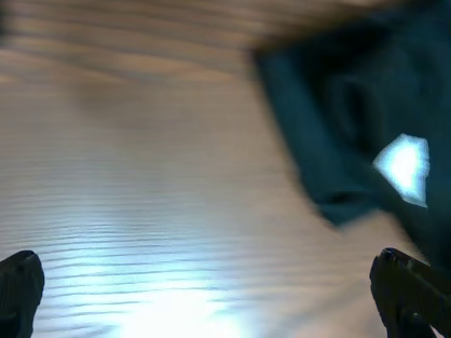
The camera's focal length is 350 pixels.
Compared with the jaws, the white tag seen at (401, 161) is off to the right.
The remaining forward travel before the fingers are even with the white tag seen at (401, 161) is 7.8 inches.
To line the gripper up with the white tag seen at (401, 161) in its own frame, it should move 6.7 inches to the right and 3.0 inches down.
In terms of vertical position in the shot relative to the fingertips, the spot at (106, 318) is further down.
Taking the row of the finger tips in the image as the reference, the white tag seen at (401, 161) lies above it.
